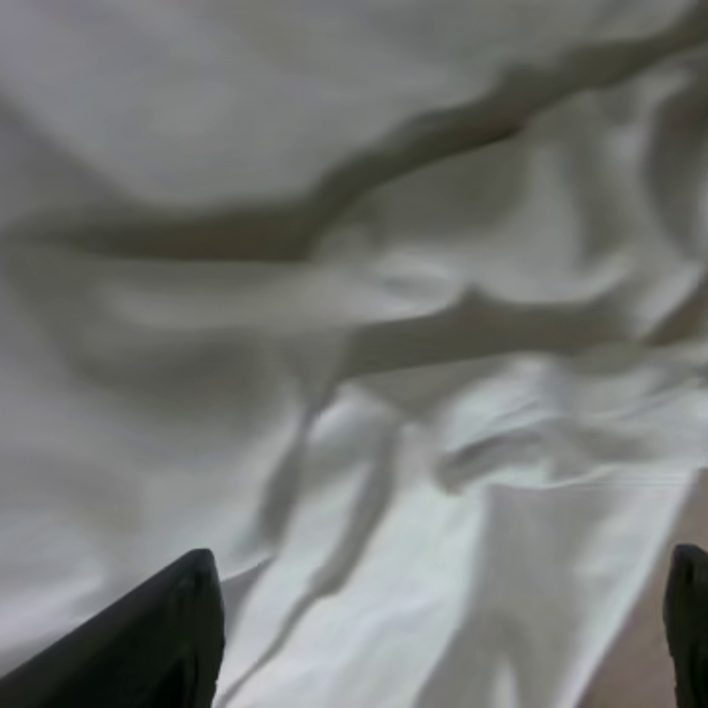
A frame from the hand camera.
The white cloth near (309, 276) lies ahead of the gripper tips, along the gripper axis, by 0.043 m.
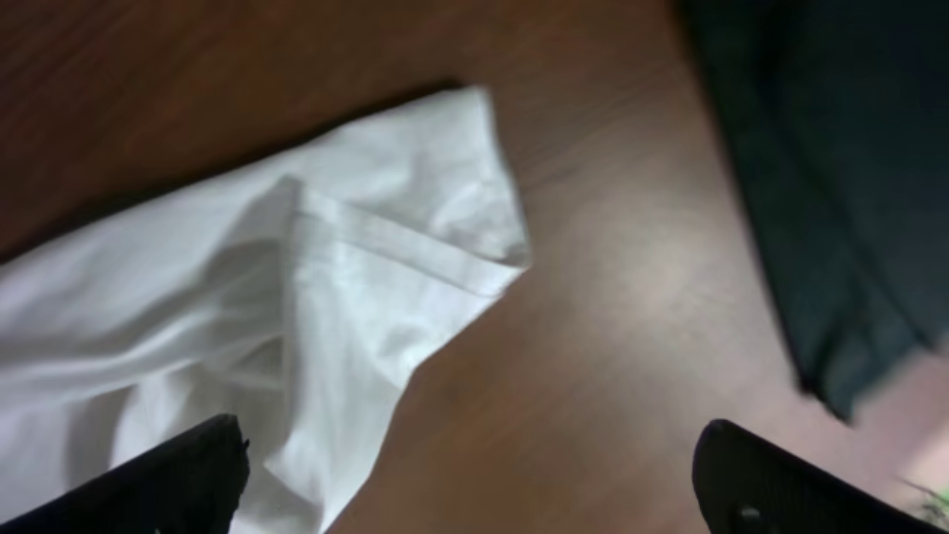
The dark garment near (825, 68) lies ahead of the gripper tips, along the gripper axis, by 0.218 m.
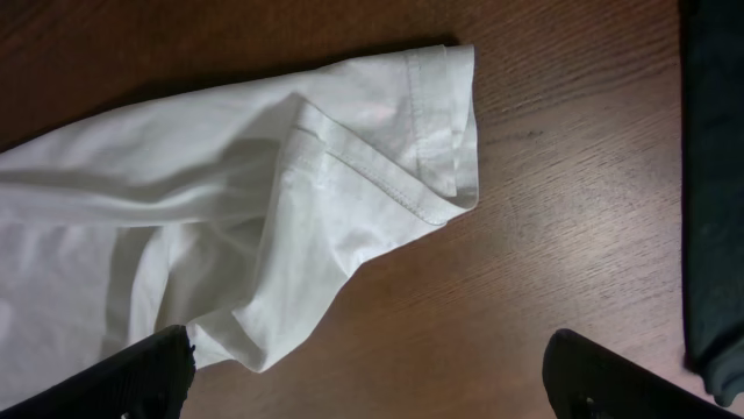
The white cloth near (200, 208) lies ahead of the gripper tips, along the gripper axis, by 0.142 m.
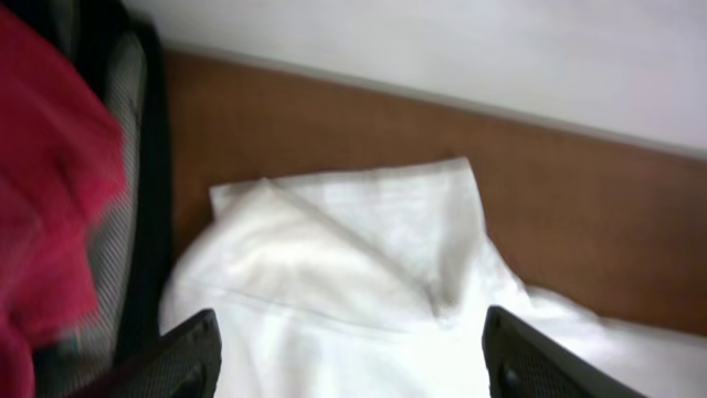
The white cloth near (345, 266) lies ahead of the gripper tips, along the gripper axis, by 0.121 m.
